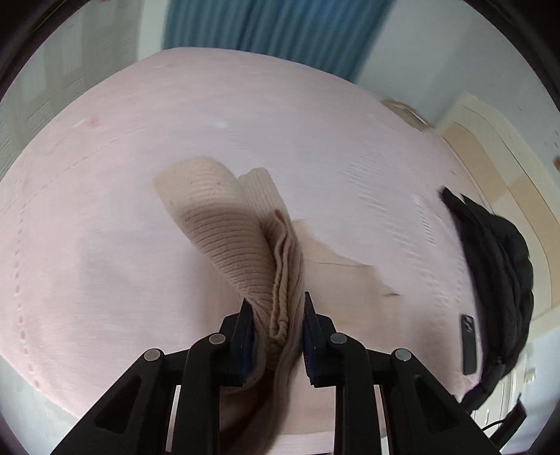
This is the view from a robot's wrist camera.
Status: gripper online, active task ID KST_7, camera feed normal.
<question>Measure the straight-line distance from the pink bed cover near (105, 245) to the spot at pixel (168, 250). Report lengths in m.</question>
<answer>0.105</answer>
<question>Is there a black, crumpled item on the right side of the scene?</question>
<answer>Yes, a black, crumpled item lies on the right side.</answer>
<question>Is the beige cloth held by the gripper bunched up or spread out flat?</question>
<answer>The beige cloth is bunched up and hanging from the gripper.</answer>
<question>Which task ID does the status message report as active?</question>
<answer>KST_7</answer>
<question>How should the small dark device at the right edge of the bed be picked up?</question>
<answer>Gently, gripping it by its sides.</answer>
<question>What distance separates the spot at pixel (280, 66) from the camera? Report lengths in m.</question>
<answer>0.897</answer>
